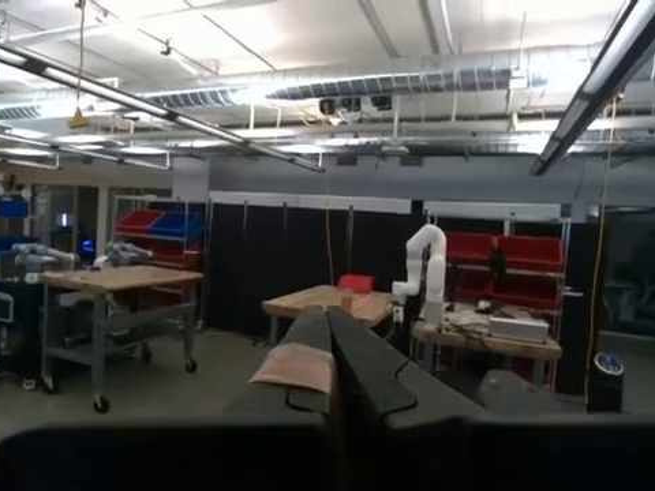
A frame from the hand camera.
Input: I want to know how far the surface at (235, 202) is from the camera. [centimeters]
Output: ~534.3 cm
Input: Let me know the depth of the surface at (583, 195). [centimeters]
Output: ~484.8 cm
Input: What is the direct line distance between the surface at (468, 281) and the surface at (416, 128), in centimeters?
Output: ~167.9 cm
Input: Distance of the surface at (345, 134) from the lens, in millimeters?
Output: ~4741 mm
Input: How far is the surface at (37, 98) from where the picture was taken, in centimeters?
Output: ~461.5 cm
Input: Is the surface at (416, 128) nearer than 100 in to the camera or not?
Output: no
